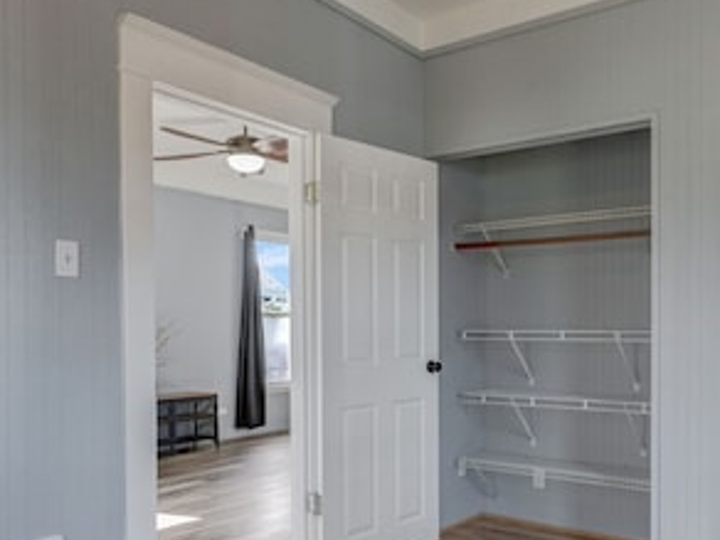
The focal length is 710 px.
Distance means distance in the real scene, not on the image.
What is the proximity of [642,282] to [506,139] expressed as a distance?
1027 millimetres

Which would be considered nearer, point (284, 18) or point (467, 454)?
point (284, 18)

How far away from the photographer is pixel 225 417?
7.44 m

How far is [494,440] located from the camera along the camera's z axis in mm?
4069

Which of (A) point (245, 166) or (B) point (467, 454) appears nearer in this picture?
(B) point (467, 454)

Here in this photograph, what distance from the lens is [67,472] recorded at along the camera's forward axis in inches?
93.0

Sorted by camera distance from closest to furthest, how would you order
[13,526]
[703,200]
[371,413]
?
[13,526], [703,200], [371,413]

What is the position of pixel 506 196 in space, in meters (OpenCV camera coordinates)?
(0.89, -0.42, 4.15)

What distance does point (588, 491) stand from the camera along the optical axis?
3680mm

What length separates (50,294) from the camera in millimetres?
2366

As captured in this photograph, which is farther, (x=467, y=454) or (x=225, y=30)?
(x=467, y=454)

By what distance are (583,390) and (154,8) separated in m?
2.73

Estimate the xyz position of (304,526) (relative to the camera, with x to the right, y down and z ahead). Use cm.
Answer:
(-24, 116, 314)

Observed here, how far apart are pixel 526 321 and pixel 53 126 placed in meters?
2.61

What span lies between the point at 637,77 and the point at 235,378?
221 inches

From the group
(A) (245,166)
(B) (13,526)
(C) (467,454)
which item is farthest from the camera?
(A) (245,166)

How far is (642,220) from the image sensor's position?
3.58 meters

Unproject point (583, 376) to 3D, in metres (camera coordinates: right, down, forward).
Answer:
(1.25, 0.60, 3.78)

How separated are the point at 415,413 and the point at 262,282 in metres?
4.75

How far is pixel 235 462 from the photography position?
611cm

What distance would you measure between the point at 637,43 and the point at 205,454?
506 centimetres

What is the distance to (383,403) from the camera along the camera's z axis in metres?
3.40

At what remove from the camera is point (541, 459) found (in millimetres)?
3826
